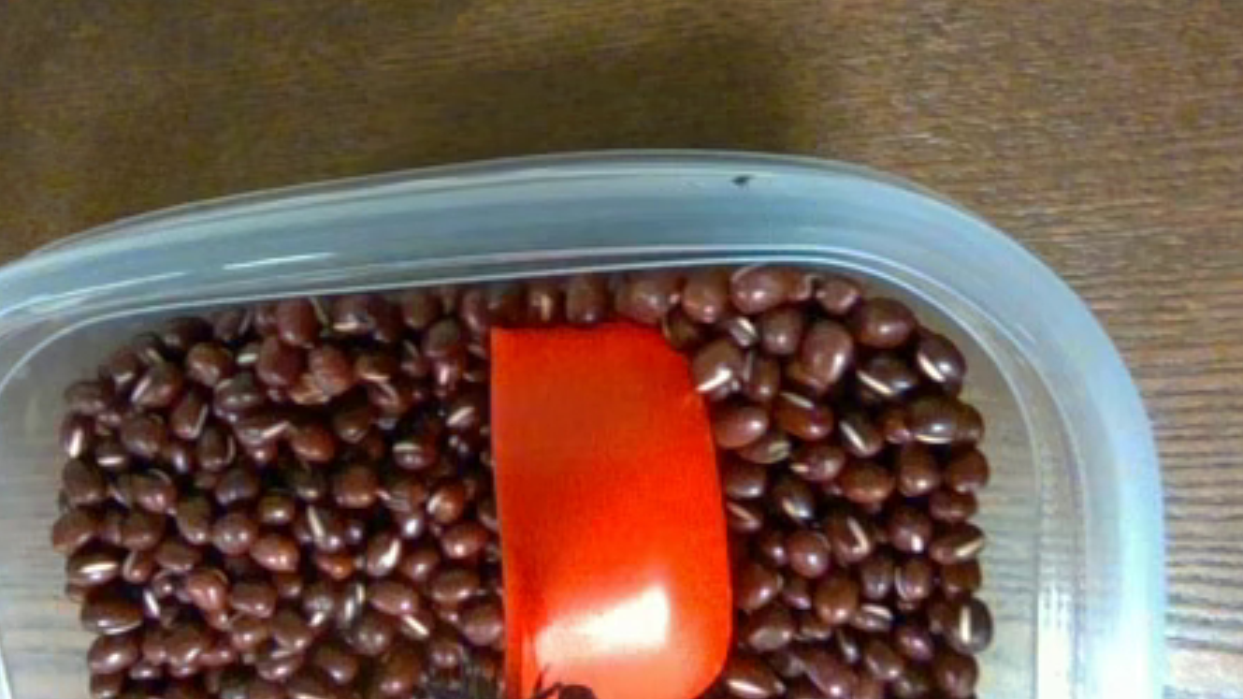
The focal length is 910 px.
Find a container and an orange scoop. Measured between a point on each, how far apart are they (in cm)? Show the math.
Container: at (593, 211), depth ≈ 10.0 cm
Orange scoop: at (613, 523), depth ≈ 11.4 cm
Offset in the image plane ≈ 3.6 cm
Depth offset = 11.4 - 10.0 = 1.4 cm
Total distance = √(offset in the image plane² + depth offset²) = √(3.6² + 1.4²) = 3.9 cm
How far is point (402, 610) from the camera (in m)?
0.137
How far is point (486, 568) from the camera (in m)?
0.135
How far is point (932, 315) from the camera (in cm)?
11.7
